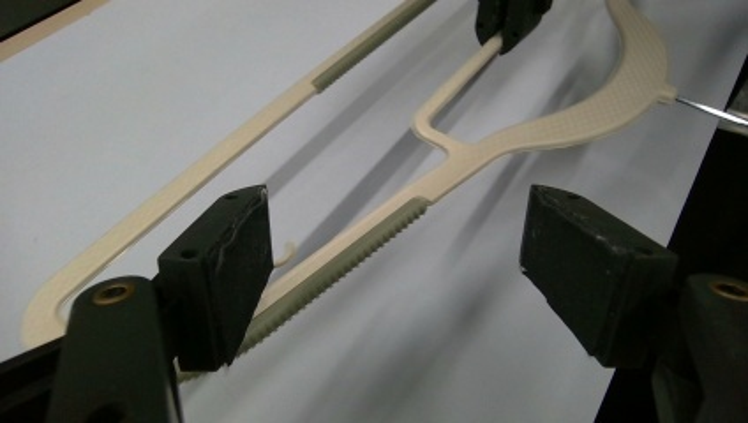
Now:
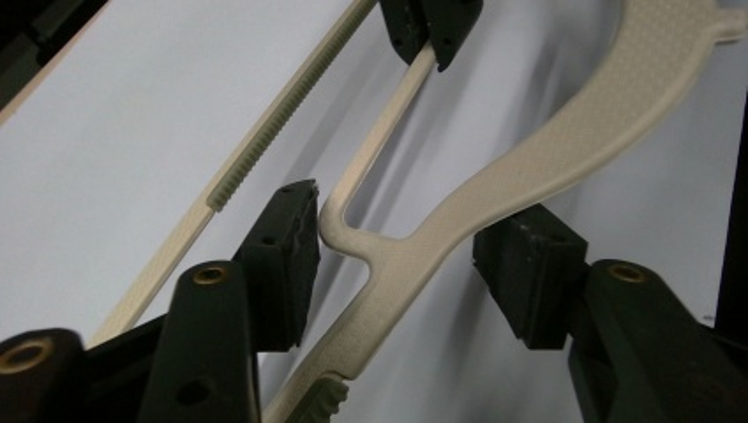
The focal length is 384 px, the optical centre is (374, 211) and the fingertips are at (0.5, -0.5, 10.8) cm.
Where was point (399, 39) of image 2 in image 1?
[482, 23]
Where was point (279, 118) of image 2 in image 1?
[367, 47]
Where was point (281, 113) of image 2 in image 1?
[369, 44]
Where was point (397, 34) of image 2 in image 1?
[482, 19]
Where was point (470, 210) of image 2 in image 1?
[512, 140]
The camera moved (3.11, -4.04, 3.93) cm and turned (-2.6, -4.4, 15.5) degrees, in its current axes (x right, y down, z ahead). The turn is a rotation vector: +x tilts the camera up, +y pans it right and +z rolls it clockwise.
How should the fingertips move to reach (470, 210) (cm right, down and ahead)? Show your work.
Match in image 1: (512, 140)
Lens distortion: small
Corrected for the turn = (512, 140) rotated by (2.6, 4.4, -15.5) degrees = (520, 80)
Shift in y = 80 - 210 = -130 px
Pixels from centre = 80 - 211 = -131 px
Depth = (focal length * move down - pixels from centre * move ahead) / shift = (384 * (-4.04) - (-131) * 3.93) / (-130) = (-1551.36 - (-514.83)) / (-130) = -1036.53 / (-130) = 8.0 cm
Right of the camera = (x - centre x) * depth / focal length = (470 - 374) * 8.0 / 384 = 2.0 cm
Down from the camera = (y - centre y) * depth / focal length = (210 - 211) * 8.0 / 384 = 0.0 cm
From the fingertips = (right, down, depth) - fingertips = (2.0, 0.0, 8.0) - (0.5, -0.5, 10.8) = (1.5, 0.5, -2.8) cm
Would the fingertips close on that exact spot? maybe
